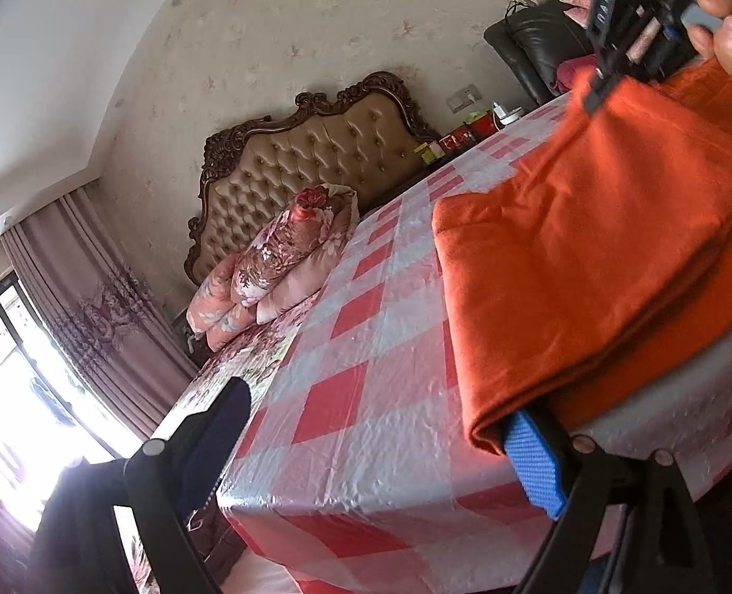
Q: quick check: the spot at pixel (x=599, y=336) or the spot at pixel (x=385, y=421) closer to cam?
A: The spot at pixel (x=599, y=336).
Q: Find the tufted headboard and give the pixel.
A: (x=319, y=154)
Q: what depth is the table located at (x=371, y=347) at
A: 22.3 cm.
